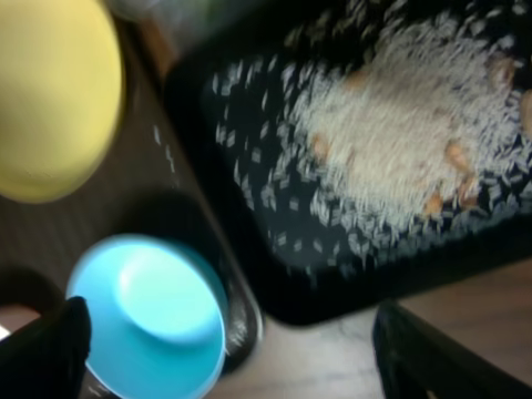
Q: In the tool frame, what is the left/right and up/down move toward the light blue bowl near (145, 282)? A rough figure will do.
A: 0.07 m to the left, 0.11 m down
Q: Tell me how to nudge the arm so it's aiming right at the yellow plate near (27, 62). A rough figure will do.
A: 0.17 m to the left, 0.05 m up
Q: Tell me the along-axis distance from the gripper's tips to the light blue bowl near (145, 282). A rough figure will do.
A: approximately 0.16 m
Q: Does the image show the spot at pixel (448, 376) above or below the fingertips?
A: below
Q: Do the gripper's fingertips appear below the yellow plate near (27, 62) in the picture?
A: yes
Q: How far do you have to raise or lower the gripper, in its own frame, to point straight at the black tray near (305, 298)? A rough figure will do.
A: 0.10 m down
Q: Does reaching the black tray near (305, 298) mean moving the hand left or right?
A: right
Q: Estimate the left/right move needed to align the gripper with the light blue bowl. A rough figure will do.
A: 0.07 m to the left
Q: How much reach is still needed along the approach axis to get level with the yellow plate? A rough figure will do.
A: approximately 0.24 m
